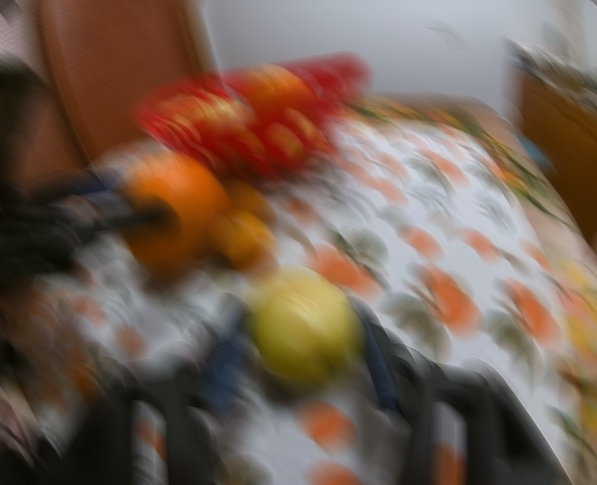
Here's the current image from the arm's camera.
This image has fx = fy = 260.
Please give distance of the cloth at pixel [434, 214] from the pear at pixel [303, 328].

approximately 157 mm

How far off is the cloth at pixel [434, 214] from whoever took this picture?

approximately 192 mm

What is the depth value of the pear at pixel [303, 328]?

approximately 94 mm

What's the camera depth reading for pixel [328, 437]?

approximately 100 mm

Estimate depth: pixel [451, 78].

approximately 1452 mm

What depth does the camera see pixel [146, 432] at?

approximately 104 mm

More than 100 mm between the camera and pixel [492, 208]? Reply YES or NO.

YES

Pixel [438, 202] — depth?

approximately 201 mm

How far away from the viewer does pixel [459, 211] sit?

approximately 190 mm

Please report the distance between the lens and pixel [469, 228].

approximately 175 mm

